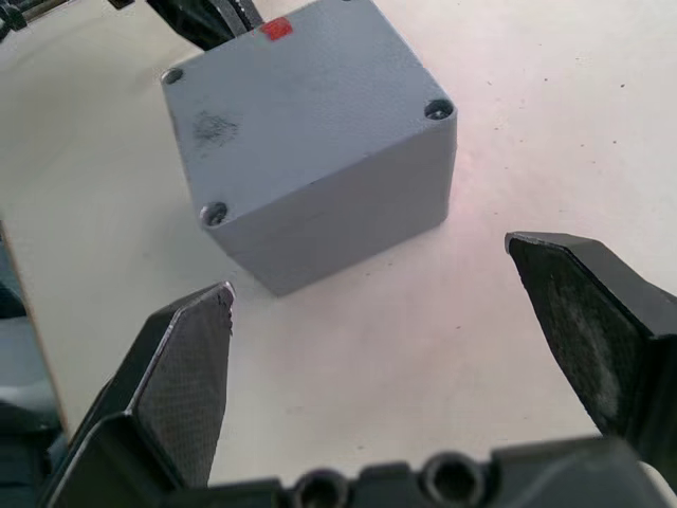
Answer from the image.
What depth would a depth sensor at the camera report for the point at column 212, row 328?
a: 36.0 centimetres
b: 18.5 centimetres
c: 9.5 centimetres
d: 69.8 centimetres
c

How far is the point at column 380, row 404 from me, looking through this camera?
a: 20.5 centimetres
b: 32.1 centimetres
c: 13.1 centimetres
d: 50.1 centimetres
c

What's the depth of the point at column 374, row 39 in this frame?
a: 5.4 centimetres
b: 12.7 centimetres
c: 8.3 centimetres
b

Range to the point at column 443, row 359?
a: 29.0 centimetres
b: 13.5 centimetres
c: 19.8 centimetres
b

From the point at column 650, row 313, how far is the point at column 212, row 328?
a: 8.4 centimetres
b: 5.5 centimetres
a

Am I right that the point at column 454, row 34 is closer to the camera than the point at column 223, row 26, or not?
a: No
b: Yes
a

